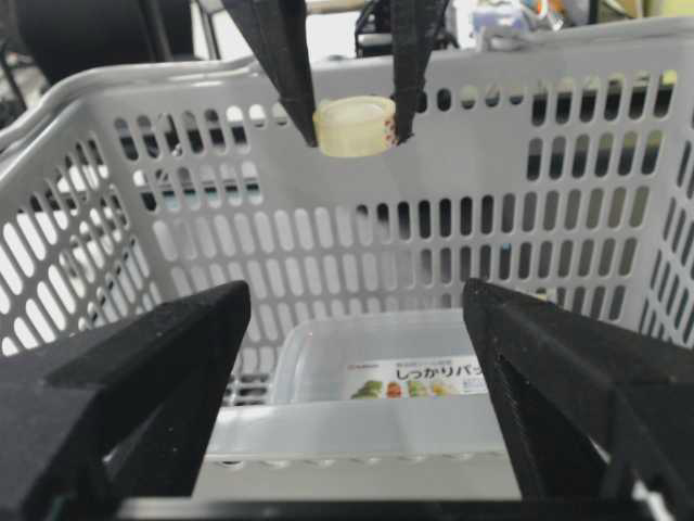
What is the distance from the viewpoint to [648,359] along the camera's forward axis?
0.10 metres

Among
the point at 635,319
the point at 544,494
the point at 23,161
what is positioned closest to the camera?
the point at 544,494

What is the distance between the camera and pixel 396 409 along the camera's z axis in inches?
10.56

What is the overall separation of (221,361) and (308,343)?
1.135ft

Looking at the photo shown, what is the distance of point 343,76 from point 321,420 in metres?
0.23

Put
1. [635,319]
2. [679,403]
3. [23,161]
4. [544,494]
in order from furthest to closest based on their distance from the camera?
[635,319], [23,161], [544,494], [679,403]

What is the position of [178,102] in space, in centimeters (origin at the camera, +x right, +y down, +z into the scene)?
(-10.5, -10.7, 44.9)

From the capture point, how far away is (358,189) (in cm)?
48.1

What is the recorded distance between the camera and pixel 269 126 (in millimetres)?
457

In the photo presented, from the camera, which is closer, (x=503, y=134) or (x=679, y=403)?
(x=679, y=403)

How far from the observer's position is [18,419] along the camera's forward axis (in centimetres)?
8.1

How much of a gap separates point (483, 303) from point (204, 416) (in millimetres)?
62

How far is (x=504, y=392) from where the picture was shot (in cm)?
13.9

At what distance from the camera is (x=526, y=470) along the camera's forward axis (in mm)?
125

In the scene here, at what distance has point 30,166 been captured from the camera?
391mm

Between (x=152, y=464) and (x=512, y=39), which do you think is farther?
(x=512, y=39)

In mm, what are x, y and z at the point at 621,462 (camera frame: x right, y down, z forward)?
(37, 26, 94)

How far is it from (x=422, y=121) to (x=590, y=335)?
35.4cm

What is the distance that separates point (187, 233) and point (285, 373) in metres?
0.14

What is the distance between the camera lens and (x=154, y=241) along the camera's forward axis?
517 millimetres

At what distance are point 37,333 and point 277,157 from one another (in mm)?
187

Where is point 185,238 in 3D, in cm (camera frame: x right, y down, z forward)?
(-11.7, -2.4, 52.7)
